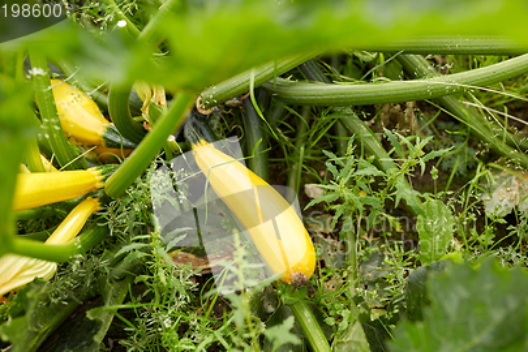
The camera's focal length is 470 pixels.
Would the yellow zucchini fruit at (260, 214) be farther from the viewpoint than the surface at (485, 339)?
yes

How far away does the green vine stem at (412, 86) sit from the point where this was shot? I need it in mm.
About 550 mm from the camera.

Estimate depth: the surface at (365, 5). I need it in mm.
About 253 mm.

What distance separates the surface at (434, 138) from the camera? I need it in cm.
It's roughly 70.2 cm from the lens.

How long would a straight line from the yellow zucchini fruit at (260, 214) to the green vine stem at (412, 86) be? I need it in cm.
I get 23.2 cm.

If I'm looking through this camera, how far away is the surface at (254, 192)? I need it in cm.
Estimated at 53.8 cm.

